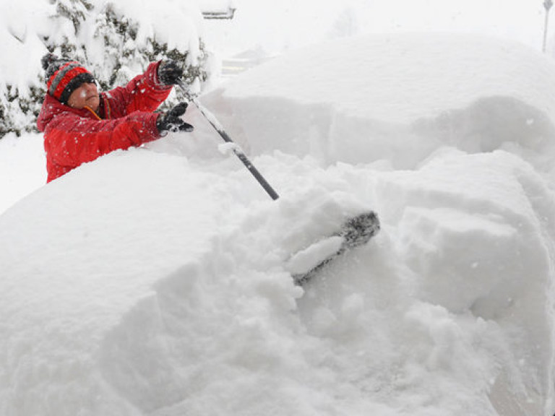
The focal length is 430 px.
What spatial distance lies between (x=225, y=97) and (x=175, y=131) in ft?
1.63

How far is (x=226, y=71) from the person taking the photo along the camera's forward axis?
21172 millimetres

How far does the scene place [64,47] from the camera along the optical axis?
21.1ft

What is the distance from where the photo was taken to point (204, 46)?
7.62 metres

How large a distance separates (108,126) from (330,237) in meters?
1.45

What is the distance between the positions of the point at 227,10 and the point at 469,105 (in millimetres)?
7669

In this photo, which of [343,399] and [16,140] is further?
[16,140]

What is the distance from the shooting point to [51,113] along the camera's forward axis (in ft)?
8.48

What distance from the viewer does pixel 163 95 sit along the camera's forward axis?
10.4 feet

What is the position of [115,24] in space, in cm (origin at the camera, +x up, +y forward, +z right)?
(290, 684, -256)

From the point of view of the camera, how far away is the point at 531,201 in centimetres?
175

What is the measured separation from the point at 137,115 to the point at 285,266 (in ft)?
4.22

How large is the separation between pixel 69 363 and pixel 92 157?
4.74ft

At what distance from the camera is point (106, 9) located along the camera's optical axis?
6738 millimetres

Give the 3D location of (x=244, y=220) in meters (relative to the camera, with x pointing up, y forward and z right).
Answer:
(-0.05, 1.61, -0.12)

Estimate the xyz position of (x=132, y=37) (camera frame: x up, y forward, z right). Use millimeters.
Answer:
(2718, 6867, -2304)

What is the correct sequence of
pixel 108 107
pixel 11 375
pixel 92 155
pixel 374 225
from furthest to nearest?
pixel 108 107 → pixel 92 155 → pixel 374 225 → pixel 11 375

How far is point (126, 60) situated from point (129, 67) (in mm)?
113

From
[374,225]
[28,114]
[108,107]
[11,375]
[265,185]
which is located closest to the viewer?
[11,375]

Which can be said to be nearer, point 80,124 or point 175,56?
point 80,124

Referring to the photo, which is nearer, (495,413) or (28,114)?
(495,413)

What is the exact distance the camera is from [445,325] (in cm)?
134

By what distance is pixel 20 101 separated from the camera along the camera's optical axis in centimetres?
627
